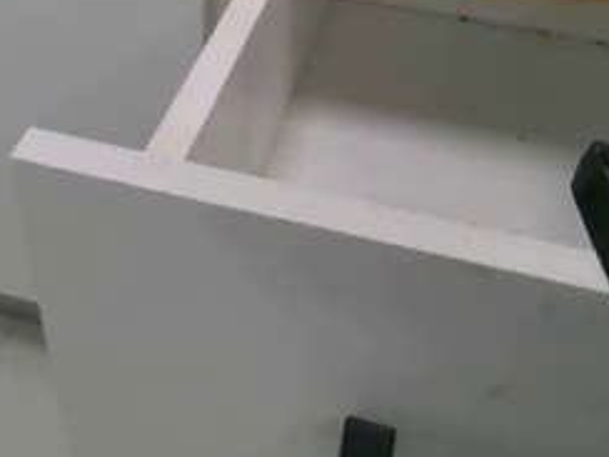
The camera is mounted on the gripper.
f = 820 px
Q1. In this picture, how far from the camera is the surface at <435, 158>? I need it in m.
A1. Approximately 0.564 m.

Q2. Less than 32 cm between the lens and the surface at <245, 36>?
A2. No.

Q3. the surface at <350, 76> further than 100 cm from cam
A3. No.

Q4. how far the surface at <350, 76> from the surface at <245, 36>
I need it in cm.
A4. Approximately 21.0 cm.

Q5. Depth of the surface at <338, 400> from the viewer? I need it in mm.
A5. Approximately 334 mm.

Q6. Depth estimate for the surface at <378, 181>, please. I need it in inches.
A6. Approximately 21.5 in.

